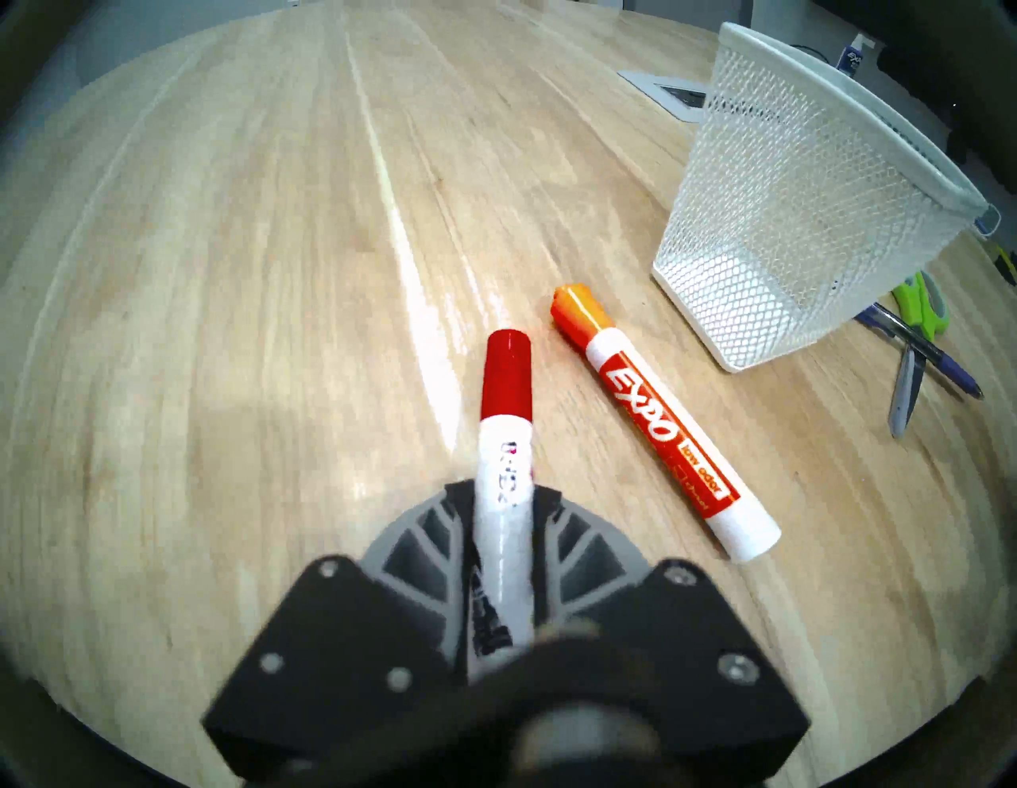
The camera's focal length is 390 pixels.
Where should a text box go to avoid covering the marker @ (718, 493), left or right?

left

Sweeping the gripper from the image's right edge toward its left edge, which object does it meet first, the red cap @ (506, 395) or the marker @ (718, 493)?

the marker

